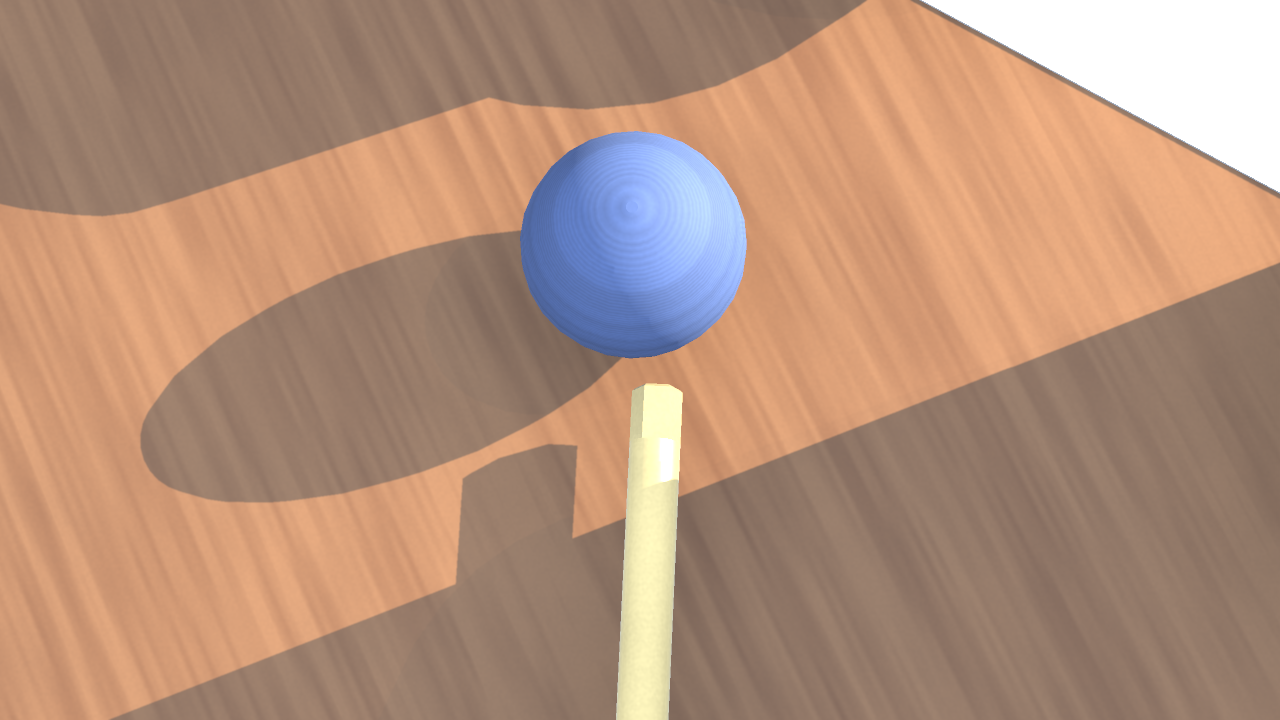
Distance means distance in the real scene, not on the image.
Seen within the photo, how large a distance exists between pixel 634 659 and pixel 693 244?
7.1 cm

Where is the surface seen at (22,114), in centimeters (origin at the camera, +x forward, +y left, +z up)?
(51.4, 11.5, 4.6)

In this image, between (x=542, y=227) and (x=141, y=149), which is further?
(x=141, y=149)

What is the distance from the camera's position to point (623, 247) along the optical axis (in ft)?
1.525

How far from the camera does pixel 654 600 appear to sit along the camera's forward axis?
1.543ft

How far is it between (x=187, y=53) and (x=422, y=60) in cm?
4.4

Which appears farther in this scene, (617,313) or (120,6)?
(120,6)

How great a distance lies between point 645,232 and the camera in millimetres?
465

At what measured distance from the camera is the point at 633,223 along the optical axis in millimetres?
465

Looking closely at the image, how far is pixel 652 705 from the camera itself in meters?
0.465

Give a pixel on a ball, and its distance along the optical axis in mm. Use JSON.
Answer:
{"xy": [633, 244], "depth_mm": 465}

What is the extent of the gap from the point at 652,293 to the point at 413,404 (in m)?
0.056

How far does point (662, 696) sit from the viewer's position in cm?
46.7

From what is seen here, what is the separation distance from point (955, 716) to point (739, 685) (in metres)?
0.038

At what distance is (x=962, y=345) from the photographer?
1.639 ft

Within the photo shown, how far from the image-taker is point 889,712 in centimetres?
48.1

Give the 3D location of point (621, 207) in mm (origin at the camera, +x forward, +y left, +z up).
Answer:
(466, 3, 26)
